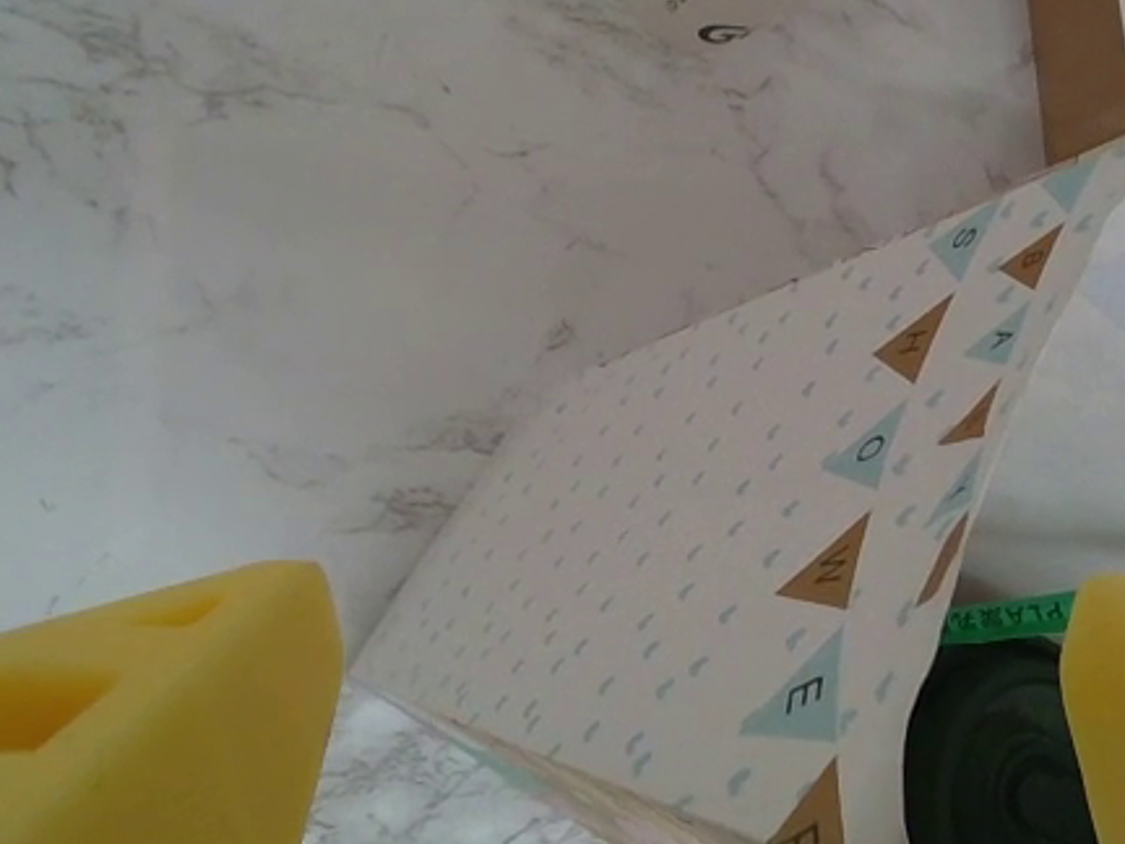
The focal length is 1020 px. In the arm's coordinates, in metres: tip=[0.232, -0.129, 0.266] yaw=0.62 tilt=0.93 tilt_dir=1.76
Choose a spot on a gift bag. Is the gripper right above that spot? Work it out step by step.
Gift bag: pixel (725, 545)
Where the gripper would land: (296, 620)
Error right in the picture: about 0.037 m
Error up in the picture: about 0.013 m
Picture right, in the arm's axes = (cos(yaw), sin(yaw)) = (cos(0.62), sin(0.62)) = (0.814, 0.581)
Picture up, in the arm's axes = (-sin(yaw), cos(yaw)) = (-0.581, 0.814)
Move = error right * picture right + error up * picture up = 0.037 * (0.814, 0.581) + 0.013 * (-0.581, 0.814) = (0.023, 0.032) m
New position = tip + move = (0.232, -0.129) + (0.023, 0.032) = (0.255, -0.097) m
Distance to move = sqrt(0.023^2 + 0.032^2) = 0.039 m
Lined up (within 0.02 m)? 0.039 >= 0.02, so no
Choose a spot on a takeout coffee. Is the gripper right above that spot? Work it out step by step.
Takeout coffee: pixel (998, 806)
Where the gripper would land: (296, 620)
Error right in the picture: about 0.151 m
Error up in the picture: about -0.041 m
Picture right, in the arm's axes = (cos(yaw), sin(yaw)) = (cos(0.62), sin(0.62)) = (0.814, 0.581)
Picture up, in the arm's axes = (-sin(yaw), cos(yaw)) = (-0.581, 0.814)
Move = error right * picture right + error up * picture up = 0.151 * (0.814, 0.581) + (-0.041) * (-0.581, 0.814) = (0.147, 0.054) m
New position = tip + move = (0.232, -0.129) + (0.147, 0.054) = (0.379, -0.075) m
Distance to move = sqrt(0.147^2 + 0.054^2) = 0.157 m
Lined up (within 0.02 m)? 0.157 >= 0.02, so no
